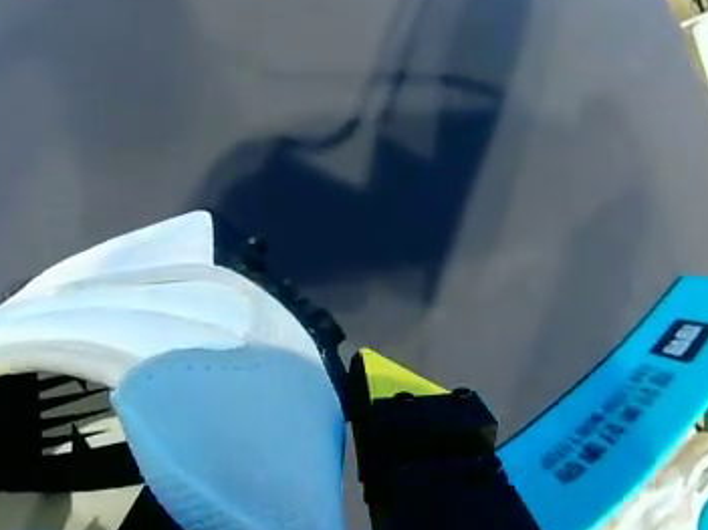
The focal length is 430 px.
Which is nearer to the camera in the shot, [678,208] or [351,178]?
[351,178]

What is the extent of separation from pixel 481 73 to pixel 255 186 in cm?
21.4

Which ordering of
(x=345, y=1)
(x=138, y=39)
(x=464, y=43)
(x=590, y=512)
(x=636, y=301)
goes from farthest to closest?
(x=636, y=301), (x=464, y=43), (x=345, y=1), (x=138, y=39), (x=590, y=512)

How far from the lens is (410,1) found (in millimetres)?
313

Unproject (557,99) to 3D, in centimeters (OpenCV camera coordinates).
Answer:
(19.7, -14.8, 34.9)

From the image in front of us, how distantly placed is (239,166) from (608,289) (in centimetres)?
36.0

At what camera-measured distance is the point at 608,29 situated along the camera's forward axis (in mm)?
363

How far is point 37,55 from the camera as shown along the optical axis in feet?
0.817

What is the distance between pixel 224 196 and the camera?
0.963ft

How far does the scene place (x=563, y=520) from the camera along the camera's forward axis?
0.239m

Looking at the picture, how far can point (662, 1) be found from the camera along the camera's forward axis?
38.5cm

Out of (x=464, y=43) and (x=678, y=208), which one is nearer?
(x=464, y=43)

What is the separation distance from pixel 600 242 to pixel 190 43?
1.335 feet

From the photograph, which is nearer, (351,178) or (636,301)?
(351,178)

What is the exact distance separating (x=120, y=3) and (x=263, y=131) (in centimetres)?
17.2

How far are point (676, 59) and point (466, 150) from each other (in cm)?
37.7

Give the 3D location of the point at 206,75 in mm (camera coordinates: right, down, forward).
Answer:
(-111, -140, 283)

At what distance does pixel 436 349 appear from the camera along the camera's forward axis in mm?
335

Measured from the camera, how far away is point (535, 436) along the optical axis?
343mm

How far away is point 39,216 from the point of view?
0.263 metres

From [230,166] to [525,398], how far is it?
32.1cm

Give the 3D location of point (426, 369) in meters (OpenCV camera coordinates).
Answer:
(0.058, 0.086, 0.334)

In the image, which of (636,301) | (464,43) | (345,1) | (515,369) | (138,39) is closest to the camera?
(138,39)
